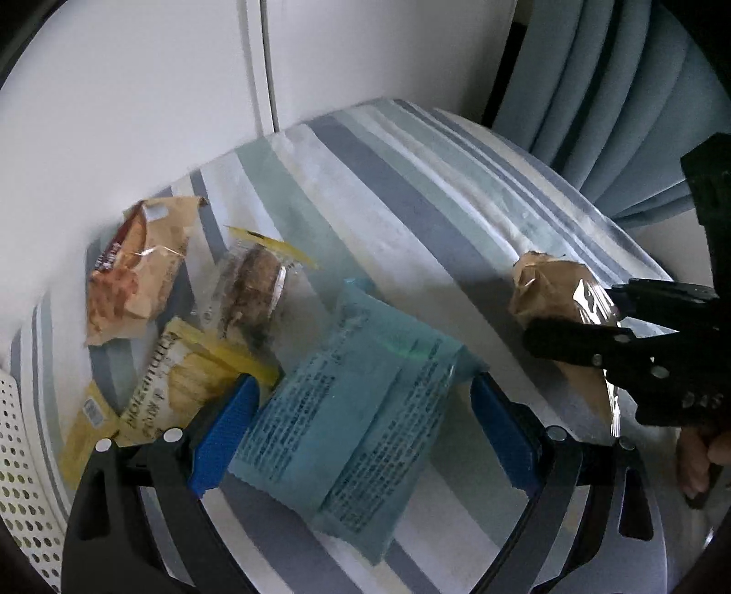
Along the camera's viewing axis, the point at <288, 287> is 143 millimetres out.
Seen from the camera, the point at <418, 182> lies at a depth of 191 millimetres.
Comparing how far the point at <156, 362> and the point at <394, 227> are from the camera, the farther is the point at <394, 227>.
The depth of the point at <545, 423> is 113 millimetres.
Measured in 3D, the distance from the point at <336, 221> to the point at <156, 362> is 129 millimetres.
